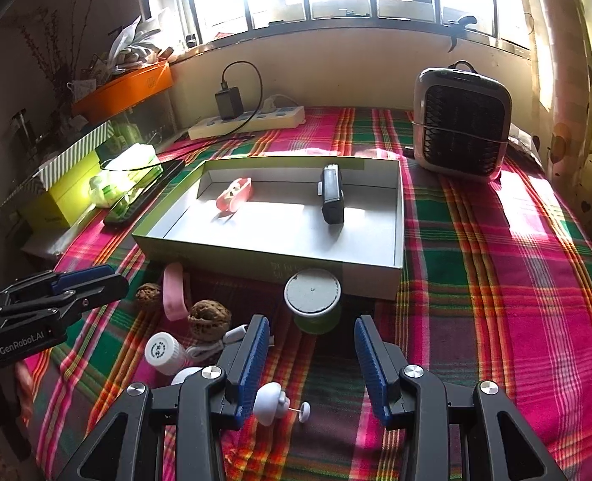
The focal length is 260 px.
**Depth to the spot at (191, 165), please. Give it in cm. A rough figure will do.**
I'd say 41 centimeters.

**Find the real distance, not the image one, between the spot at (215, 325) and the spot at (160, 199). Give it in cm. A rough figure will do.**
Looks like 26 centimeters.

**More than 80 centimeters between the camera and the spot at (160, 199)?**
No.

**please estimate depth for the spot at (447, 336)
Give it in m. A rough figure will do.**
I'd estimate 0.14 meters.

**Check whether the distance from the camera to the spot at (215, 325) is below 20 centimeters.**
Yes.

